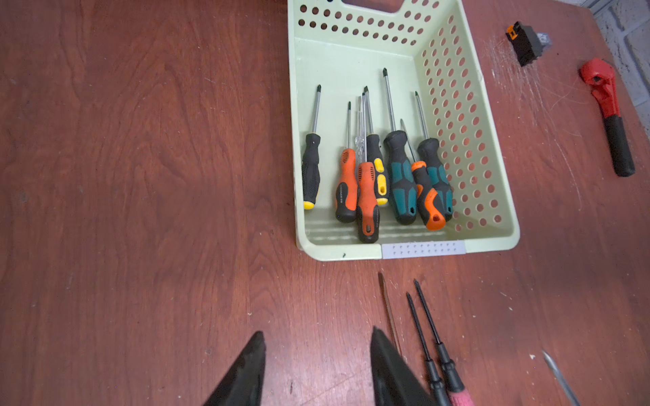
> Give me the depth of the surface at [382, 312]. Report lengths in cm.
The depth is 25.1 cm.
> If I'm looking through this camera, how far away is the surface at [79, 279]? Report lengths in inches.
7.9 in, roughly.
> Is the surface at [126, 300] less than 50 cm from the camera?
yes
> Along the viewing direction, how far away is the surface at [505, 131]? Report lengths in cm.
About 35.9 cm from the camera.
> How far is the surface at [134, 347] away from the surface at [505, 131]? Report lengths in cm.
Approximately 53.2 cm.
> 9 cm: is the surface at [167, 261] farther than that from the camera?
yes
